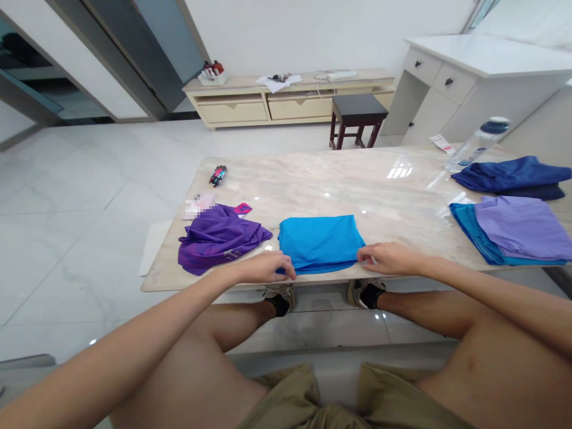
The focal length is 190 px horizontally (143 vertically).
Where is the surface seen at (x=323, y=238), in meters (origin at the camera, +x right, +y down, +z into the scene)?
(0.102, 0.086, 0.493)

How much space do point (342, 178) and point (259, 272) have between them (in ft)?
1.75

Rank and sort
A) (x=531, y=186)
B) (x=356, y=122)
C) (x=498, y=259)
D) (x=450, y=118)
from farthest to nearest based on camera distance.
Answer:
(x=356, y=122) → (x=450, y=118) → (x=531, y=186) → (x=498, y=259)

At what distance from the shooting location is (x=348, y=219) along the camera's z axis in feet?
1.71

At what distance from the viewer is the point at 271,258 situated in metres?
0.41

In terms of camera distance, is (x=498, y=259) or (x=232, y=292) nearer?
(x=498, y=259)

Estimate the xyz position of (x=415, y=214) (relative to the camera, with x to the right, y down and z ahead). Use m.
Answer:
(0.413, 0.001, 0.548)

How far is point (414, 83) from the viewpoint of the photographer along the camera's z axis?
106.2 cm

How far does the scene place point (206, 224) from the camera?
58.0 centimetres

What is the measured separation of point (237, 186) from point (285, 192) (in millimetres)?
196

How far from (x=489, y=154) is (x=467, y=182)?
1.042ft

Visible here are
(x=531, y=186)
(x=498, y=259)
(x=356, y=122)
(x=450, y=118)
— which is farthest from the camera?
(x=356, y=122)

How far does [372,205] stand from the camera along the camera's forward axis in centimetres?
58.7

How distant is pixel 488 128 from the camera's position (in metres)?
0.47

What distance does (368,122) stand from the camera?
3.545 feet

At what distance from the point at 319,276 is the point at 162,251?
1.507 ft

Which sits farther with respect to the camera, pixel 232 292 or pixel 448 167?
pixel 232 292

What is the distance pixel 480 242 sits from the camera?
439mm

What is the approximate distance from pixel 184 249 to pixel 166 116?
293.9cm

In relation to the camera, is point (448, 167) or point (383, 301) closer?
point (383, 301)

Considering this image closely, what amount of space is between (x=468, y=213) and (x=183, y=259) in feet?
2.68

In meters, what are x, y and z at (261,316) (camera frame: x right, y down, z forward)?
(-0.066, 0.378, 0.525)

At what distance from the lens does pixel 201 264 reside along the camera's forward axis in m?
0.50
